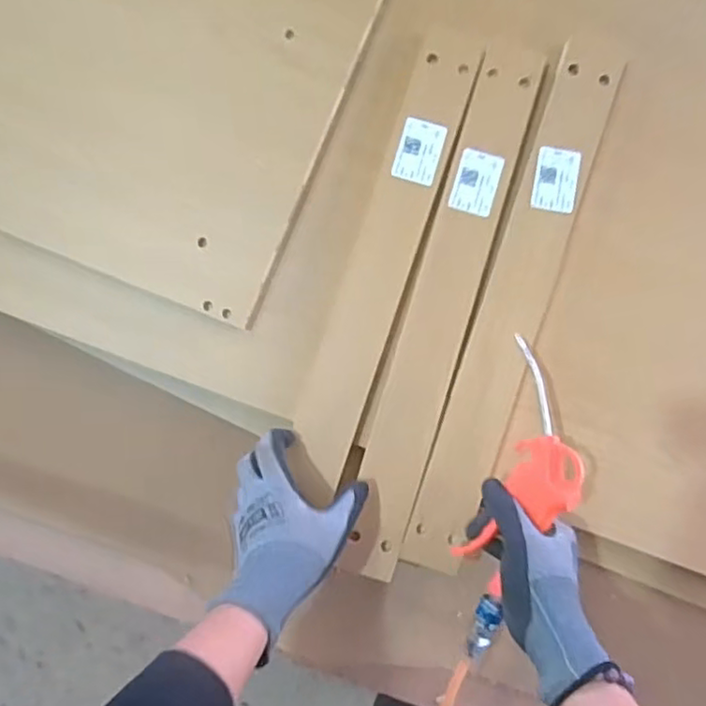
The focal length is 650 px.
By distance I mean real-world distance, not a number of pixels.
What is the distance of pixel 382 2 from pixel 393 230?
0.228 meters

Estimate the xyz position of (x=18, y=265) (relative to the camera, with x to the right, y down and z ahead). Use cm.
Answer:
(-34.0, -8.9, 66.1)

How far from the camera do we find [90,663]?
1220 mm

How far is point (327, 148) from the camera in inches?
25.30

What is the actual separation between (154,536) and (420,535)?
0.980 ft

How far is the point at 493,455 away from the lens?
62.7cm

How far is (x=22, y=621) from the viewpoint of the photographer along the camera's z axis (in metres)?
1.256

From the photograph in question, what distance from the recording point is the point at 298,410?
0.634 metres

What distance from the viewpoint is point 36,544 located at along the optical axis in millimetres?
727

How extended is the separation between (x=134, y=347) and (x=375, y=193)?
0.923ft

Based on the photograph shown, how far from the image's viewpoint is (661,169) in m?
0.649

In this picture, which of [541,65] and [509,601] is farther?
[541,65]

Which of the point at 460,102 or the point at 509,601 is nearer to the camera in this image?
the point at 509,601

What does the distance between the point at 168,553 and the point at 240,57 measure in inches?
20.57

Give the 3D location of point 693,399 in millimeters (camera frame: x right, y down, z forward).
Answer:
(351, 48, 670)

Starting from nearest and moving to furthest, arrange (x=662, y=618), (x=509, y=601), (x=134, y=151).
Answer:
(x=509, y=601), (x=134, y=151), (x=662, y=618)

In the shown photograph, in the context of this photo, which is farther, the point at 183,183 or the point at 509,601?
the point at 183,183

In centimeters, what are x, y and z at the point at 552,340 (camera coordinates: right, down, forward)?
(19.6, -1.2, 63.6)

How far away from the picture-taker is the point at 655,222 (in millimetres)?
651

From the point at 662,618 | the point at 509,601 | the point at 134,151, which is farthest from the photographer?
the point at 662,618

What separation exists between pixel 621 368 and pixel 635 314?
0.056 metres

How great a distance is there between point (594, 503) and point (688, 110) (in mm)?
405

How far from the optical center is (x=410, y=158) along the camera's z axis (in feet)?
2.065
